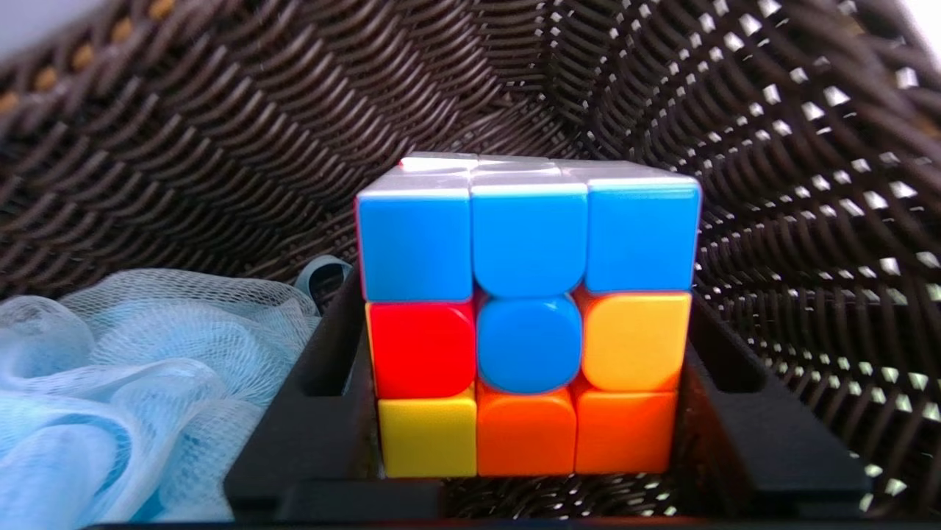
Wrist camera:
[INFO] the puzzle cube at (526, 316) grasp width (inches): 0.8
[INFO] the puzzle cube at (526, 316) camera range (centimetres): 8.7
